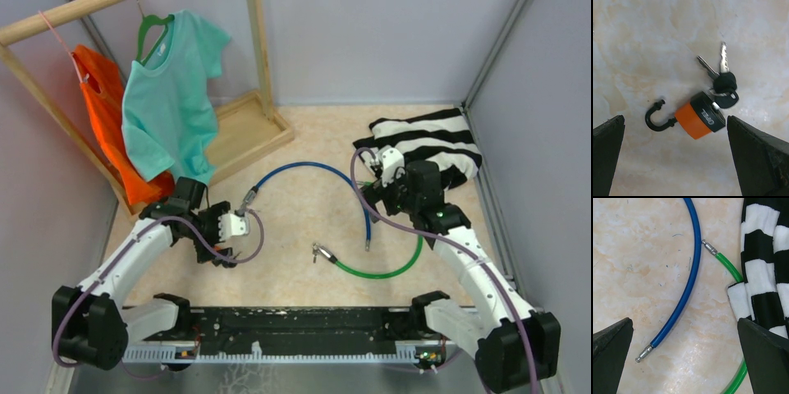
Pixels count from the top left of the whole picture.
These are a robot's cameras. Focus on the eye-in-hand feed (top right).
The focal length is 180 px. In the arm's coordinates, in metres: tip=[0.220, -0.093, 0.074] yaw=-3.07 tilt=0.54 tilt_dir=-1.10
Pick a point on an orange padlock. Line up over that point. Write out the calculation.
Orange padlock: at (699, 121)
Going straight down, the gripper lands at: (687, 94)
Gap right in the image ≈ 0.017 m
Gap up in the image ≈ -0.021 m
Image right, in the arm's axes = (cos(yaw), sin(yaw)) = (cos(-3.07), sin(-3.07)) = (-0.997, -0.072)
Image up, in the arm's axes = (-sin(yaw), cos(yaw)) = (0.072, -0.997)
Move = gap right × image right + gap up × image up = 0.017 × (-0.997, -0.072) + (-0.021) × (0.072, -0.997) = (-0.018, 0.020) m
New position = tip + move = (0.220, -0.093) + (-0.018, 0.020) = (0.202, -0.073) m
Distance to move = √((-0.018)² + 0.020²) = 0.027 m
Lined up already (within 0.02 m)? 0.027 ≥ 0.02, so no
